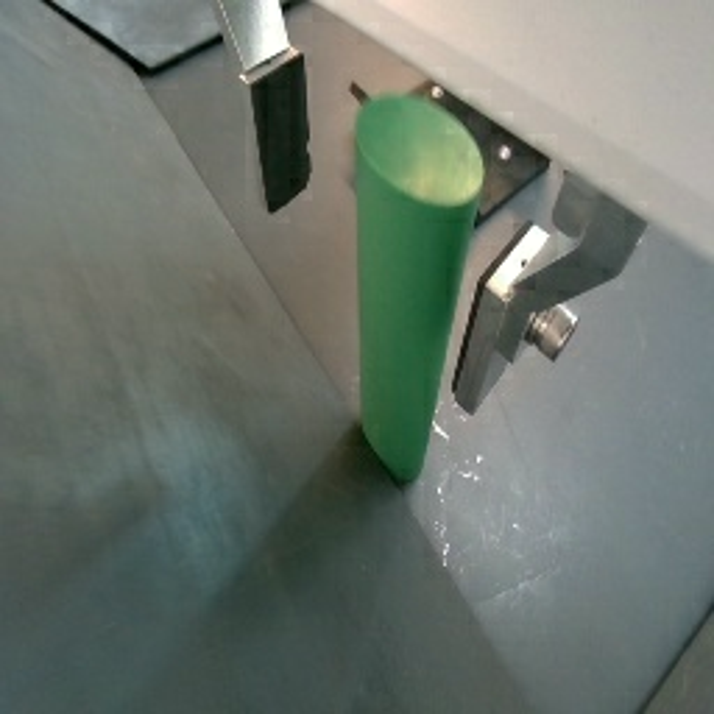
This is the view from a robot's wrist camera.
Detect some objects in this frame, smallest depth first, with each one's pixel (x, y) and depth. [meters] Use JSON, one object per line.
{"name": "green cylinder tube", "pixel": [419, 174], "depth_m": 0.118}
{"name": "black metal plate", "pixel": [509, 163], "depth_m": 0.332}

